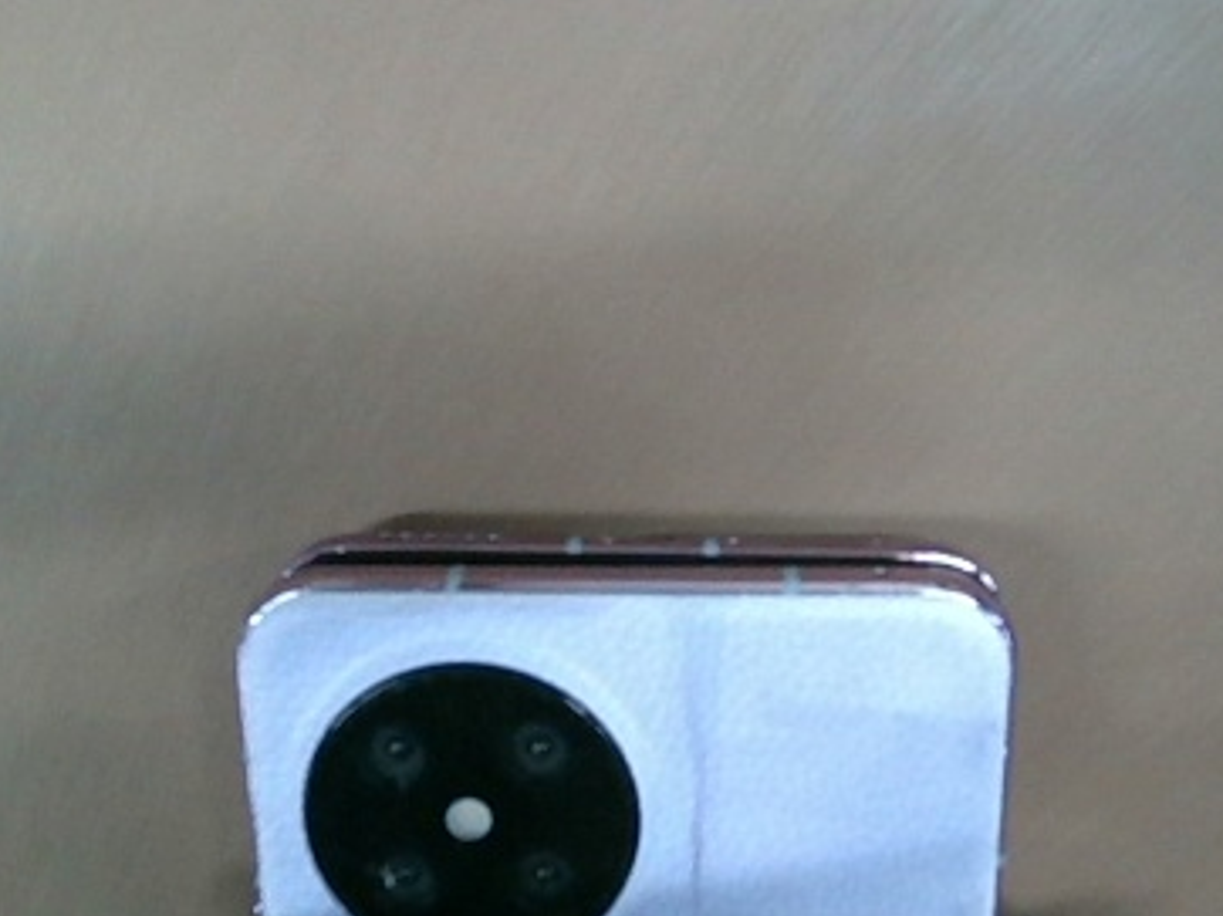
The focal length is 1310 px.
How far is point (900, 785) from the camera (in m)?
0.124
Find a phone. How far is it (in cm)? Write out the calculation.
Position in the image: (633, 839)
Opposite edges: (265, 907), (994, 907)
Size in the image = 994 - 265 = 729 px
Physical size ≈ 7.1 cm
Distance = focal length · physical size / size in the image = 1310 · 7.1 / 729 = 12.8 cm
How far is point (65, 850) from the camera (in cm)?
14.3
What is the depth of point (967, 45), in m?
0.128
